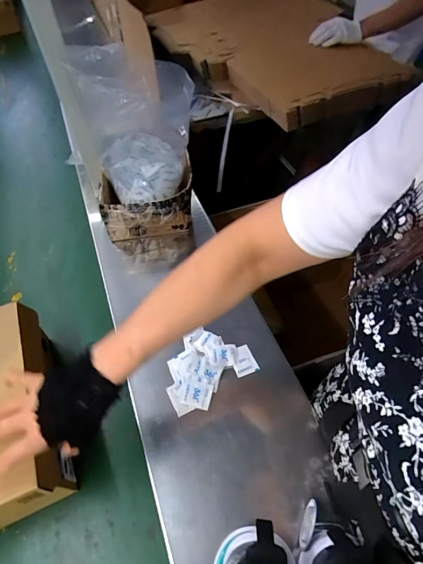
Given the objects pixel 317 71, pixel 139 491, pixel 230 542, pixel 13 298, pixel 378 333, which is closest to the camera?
pixel 378 333

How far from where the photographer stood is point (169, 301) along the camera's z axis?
326mm

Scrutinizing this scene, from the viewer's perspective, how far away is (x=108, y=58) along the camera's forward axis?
52.8 cm

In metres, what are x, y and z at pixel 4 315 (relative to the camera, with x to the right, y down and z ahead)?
(-0.289, 0.047, 0.469)

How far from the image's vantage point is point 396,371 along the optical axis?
0.203 meters

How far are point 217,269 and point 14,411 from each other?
0.255 metres

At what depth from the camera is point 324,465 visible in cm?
45.3

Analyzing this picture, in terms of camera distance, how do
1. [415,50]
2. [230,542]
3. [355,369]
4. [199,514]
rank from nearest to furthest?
[355,369]
[230,542]
[199,514]
[415,50]

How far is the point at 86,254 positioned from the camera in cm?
67.6

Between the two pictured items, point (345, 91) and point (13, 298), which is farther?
point (345, 91)

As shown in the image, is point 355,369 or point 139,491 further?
point 139,491

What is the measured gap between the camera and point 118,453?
47.1cm

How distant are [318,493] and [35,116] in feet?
3.773

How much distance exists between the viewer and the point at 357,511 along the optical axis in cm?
32.4

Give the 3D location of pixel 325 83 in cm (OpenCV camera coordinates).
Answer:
(35.5, -61.8, 104.6)

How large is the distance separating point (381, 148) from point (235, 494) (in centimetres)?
41.1

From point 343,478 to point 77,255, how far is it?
586mm

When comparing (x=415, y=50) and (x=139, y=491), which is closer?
(x=139, y=491)

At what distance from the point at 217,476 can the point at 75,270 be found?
1.464ft

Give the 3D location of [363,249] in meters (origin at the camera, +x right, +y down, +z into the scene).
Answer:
(0.096, -0.021, 0.213)

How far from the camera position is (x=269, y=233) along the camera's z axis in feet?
1.009

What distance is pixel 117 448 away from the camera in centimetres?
47.5

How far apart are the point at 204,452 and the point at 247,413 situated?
28.9 cm
